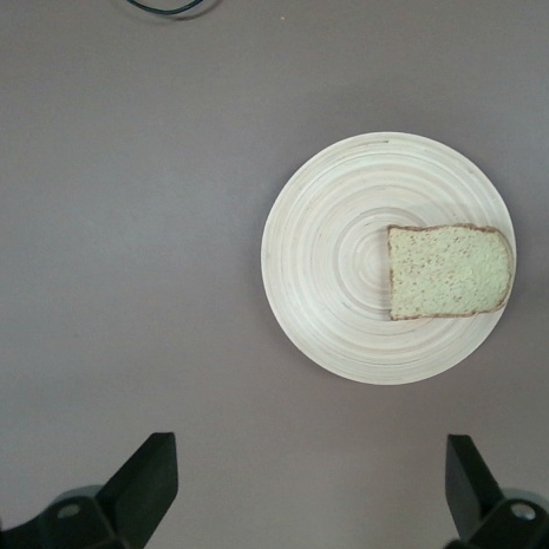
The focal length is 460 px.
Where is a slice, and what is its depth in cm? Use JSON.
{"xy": [452, 270], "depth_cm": 54.2}
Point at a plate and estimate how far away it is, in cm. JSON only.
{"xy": [372, 182], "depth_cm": 55.0}
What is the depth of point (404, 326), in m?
0.584
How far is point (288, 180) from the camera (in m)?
0.579
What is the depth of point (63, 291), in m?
0.612
